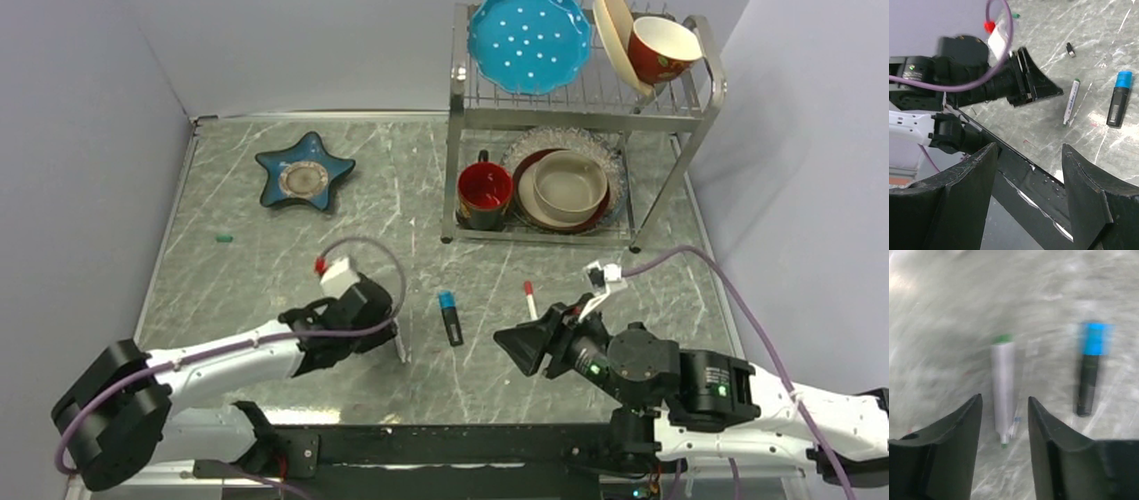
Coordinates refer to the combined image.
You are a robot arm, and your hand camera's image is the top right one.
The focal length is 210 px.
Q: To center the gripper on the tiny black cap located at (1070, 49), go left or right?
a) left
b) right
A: b)
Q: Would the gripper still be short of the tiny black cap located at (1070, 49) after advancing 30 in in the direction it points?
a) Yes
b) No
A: b)
